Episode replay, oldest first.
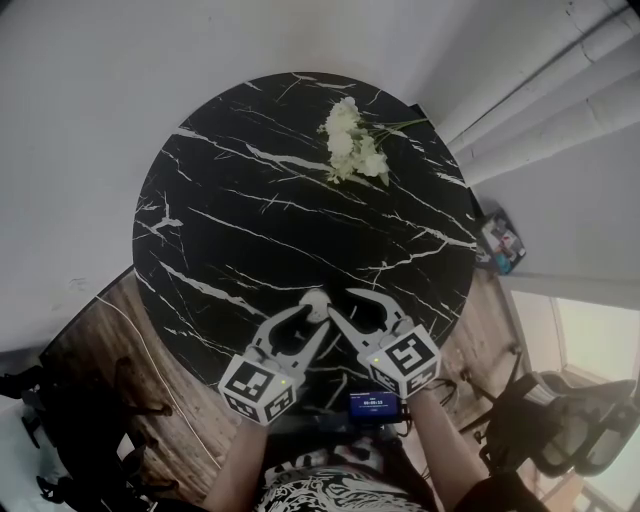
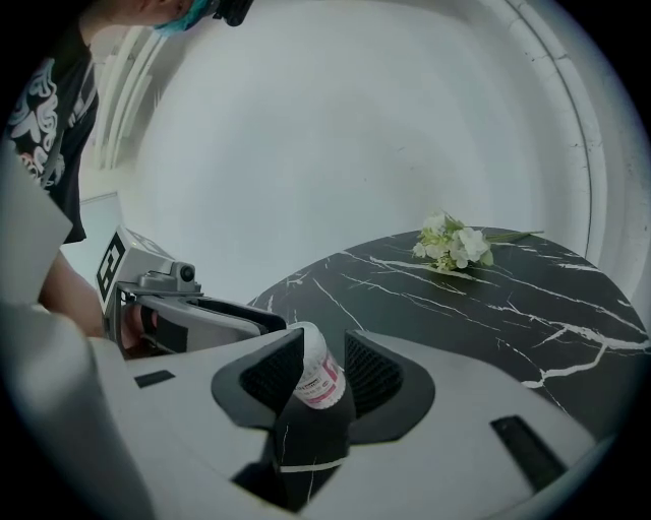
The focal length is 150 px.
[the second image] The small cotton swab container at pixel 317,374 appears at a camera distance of 101 mm.
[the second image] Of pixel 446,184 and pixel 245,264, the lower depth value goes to pixel 446,184.
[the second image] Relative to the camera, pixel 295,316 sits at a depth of 297 mm.
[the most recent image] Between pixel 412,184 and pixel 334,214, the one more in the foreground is pixel 412,184.
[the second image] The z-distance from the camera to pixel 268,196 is 623 mm.
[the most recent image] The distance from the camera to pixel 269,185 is 604 mm.
